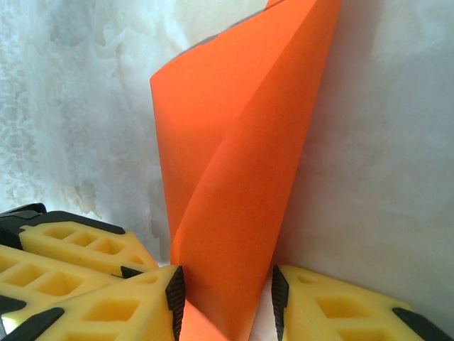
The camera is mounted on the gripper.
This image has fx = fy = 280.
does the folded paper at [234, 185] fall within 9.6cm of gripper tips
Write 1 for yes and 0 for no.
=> 1
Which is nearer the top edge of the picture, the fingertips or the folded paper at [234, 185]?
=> the folded paper at [234, 185]
